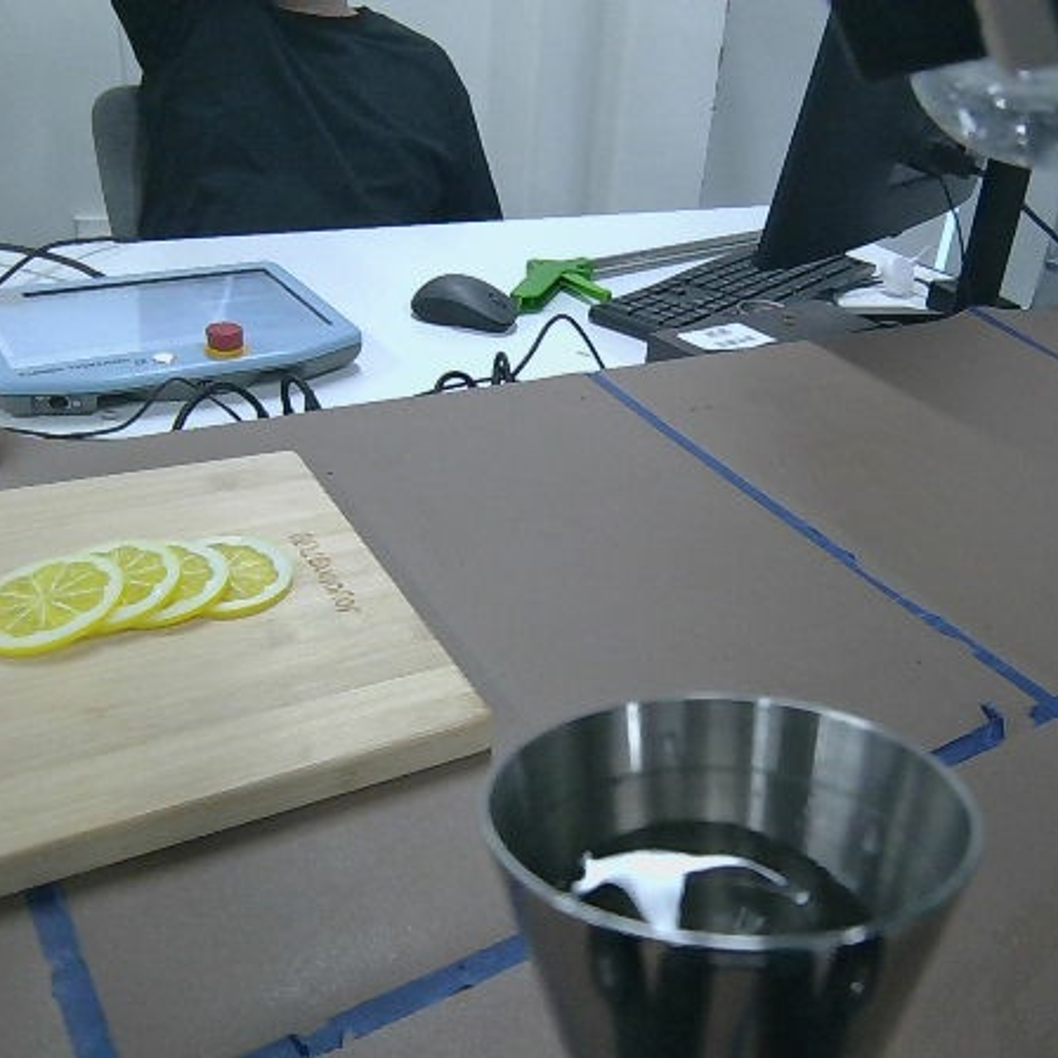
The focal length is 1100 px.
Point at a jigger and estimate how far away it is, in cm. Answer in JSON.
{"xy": [738, 1014], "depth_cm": 9.6}
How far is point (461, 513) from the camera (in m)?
0.575
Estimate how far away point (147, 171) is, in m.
1.457
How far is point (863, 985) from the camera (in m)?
0.098
